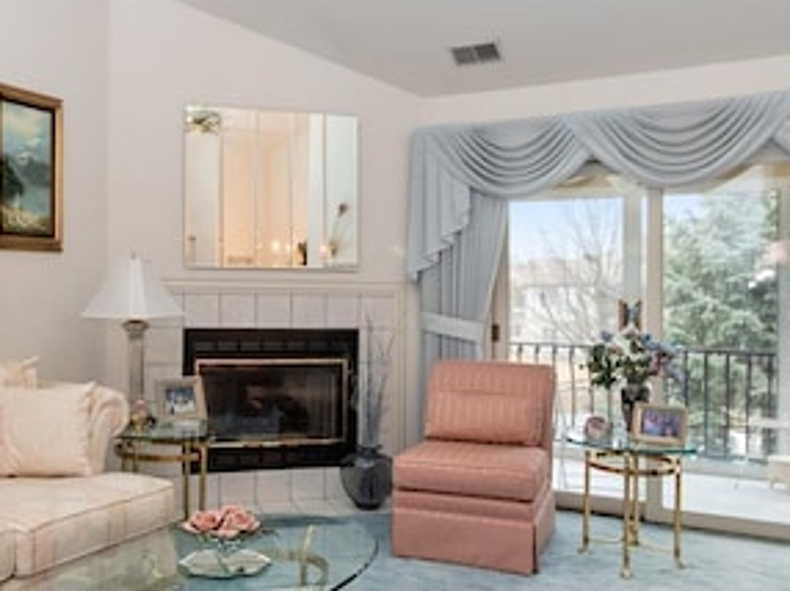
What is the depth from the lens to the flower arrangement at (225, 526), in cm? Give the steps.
Opposite edges: (183, 530), (258, 517)
Real size across the line of sight ≈ 24.1 cm
Apparent size = √((258 − 183)² + (530 − 517)²) = 76 px
Focal length ≈ 850 px
Depth = focal length × real size / apparent size = 850 × 24.1 / 76 = 269.5 cm
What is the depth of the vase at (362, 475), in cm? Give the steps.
Opposite edges: (365, 446), (365, 510)
Real size across the line of sight ≈ 35.9 cm
Apparent size = 510 − 446 = 64 px
Depth = focal length × real size / apparent size = 850 × 35.9 / 64 = 476.8 cm
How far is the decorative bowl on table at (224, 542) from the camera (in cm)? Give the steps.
Opposite edges: (178, 562), (271, 562)
Real size across the line of sight ≈ 28.8 cm
Apparent size = 271 − 178 = 93 px
Depth = focal length × real size / apparent size = 850 × 28.8 / 93 = 263.2 cm
